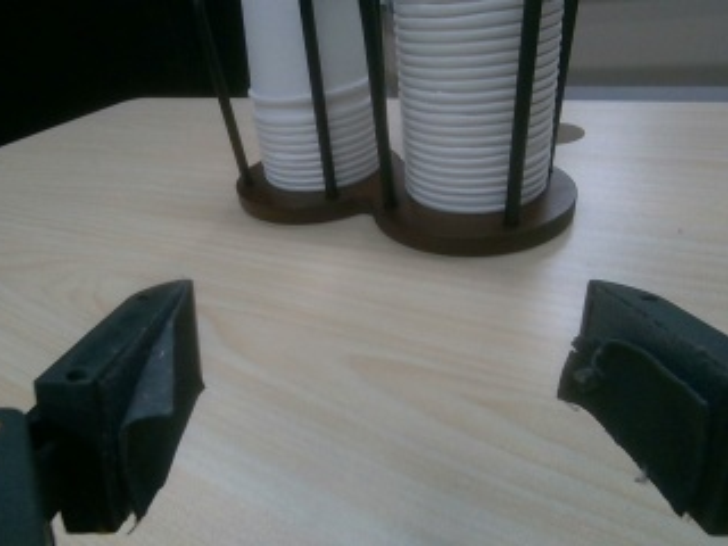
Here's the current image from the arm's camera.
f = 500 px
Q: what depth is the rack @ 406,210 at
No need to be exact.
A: approximately 26 centimeters
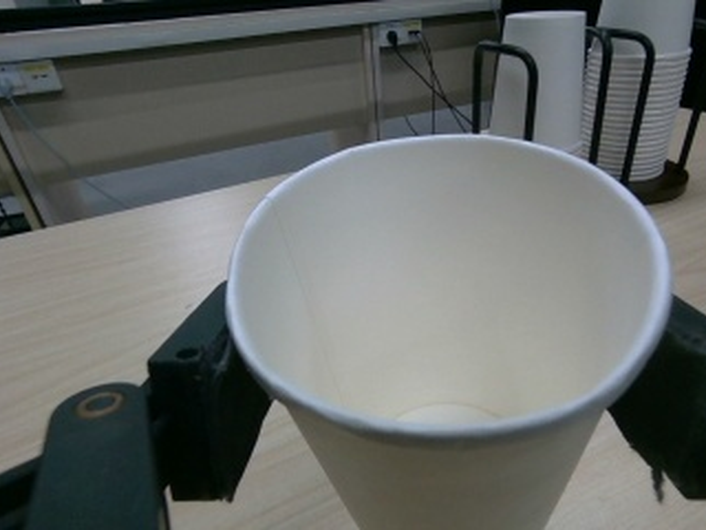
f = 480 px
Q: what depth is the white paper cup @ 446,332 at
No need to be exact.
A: approximately 12 centimeters
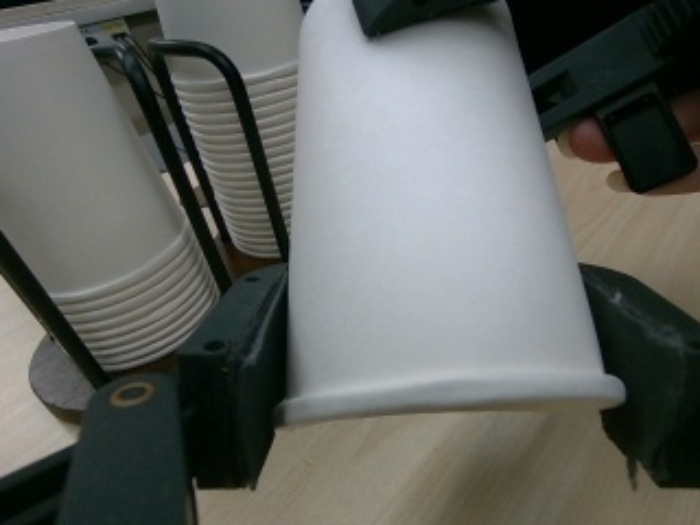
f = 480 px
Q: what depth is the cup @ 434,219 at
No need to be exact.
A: approximately 7 centimeters
